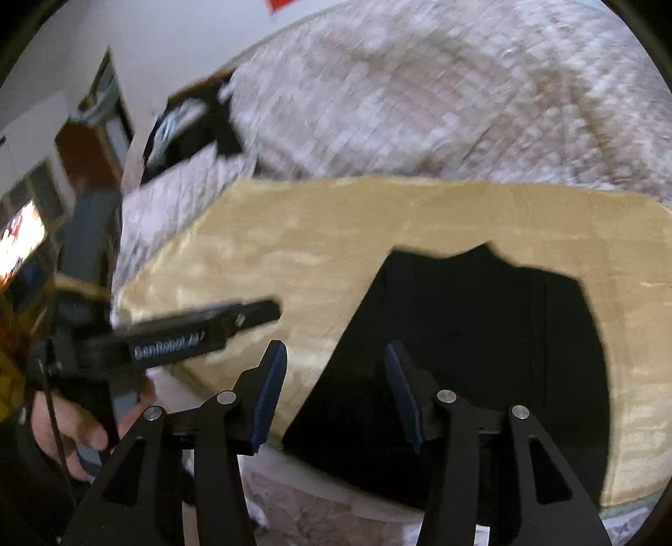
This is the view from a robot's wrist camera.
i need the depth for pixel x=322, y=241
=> 14.0 inches.
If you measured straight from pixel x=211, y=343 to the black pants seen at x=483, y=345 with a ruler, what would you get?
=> 6.9 inches.
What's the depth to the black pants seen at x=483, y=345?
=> 6.3 inches.
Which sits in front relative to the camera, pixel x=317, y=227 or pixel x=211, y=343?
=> Pixel x=211, y=343.
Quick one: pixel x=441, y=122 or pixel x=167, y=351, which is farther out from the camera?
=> Pixel x=441, y=122.
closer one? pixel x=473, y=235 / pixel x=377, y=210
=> Pixel x=473, y=235.
